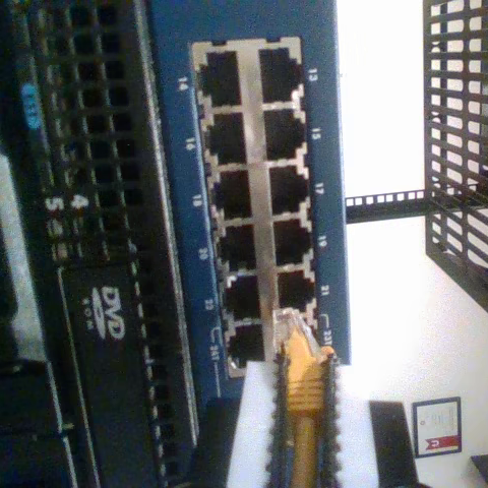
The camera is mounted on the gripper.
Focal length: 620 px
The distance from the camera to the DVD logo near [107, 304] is 14.8 centimetres.
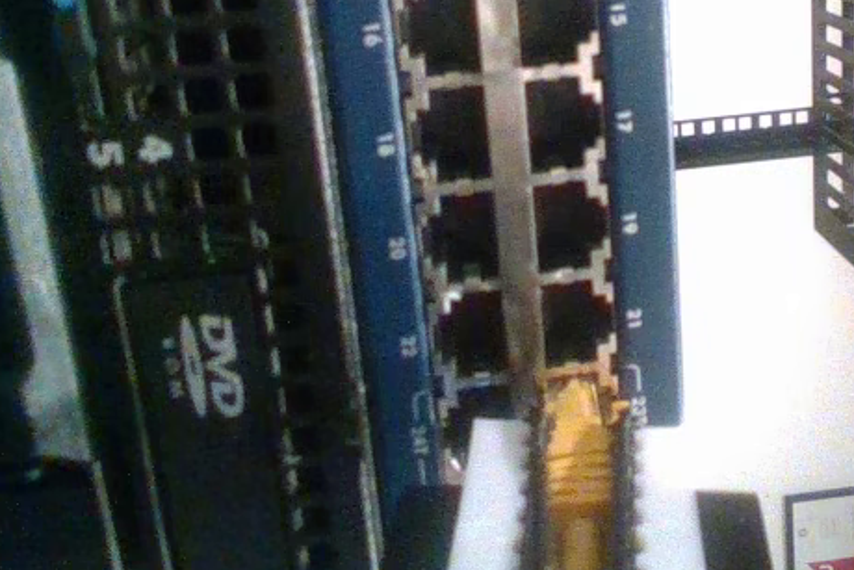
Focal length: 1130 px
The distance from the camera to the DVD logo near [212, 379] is 13.9 centimetres.
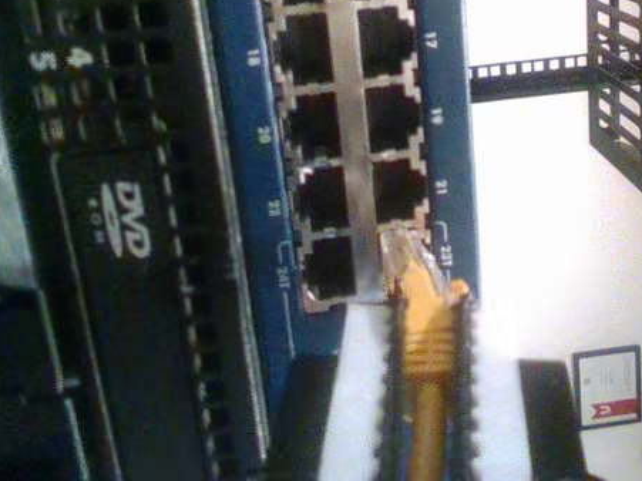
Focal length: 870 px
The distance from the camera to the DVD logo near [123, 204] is 14.2 centimetres.
